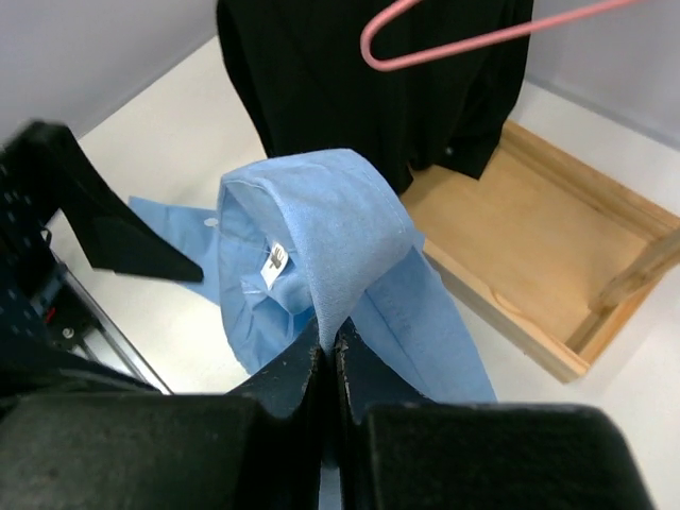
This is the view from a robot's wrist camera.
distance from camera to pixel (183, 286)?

Approximately 57.3 centimeters.

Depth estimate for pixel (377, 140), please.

Somewhere near 44.1 centimeters.

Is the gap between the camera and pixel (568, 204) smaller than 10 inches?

No.

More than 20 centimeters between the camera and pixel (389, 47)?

Yes.

